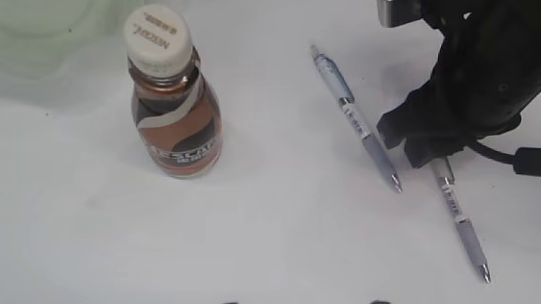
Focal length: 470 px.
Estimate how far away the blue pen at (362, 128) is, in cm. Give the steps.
Actual size ≈ 15.1 cm
Endpoints: (314, 45), (399, 191)
Size in the image = √((399 - 314)² + (191 - 45)²) = 169 px
Distance = focal length · actual size / size in the image = 470 · 15.1 / 169 = 42.0 cm
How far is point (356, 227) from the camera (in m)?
0.397
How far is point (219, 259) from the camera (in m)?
0.376
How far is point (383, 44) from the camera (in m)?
0.436
